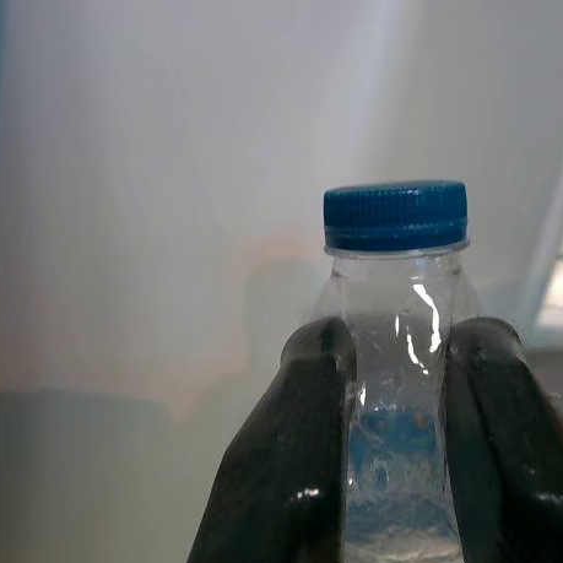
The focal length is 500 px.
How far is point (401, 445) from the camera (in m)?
0.094
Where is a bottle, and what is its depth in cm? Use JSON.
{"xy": [394, 232], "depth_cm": 8.9}
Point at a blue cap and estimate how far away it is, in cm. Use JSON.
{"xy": [421, 214], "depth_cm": 8.8}
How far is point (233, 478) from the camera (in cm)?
6.1
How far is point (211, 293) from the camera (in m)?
0.131
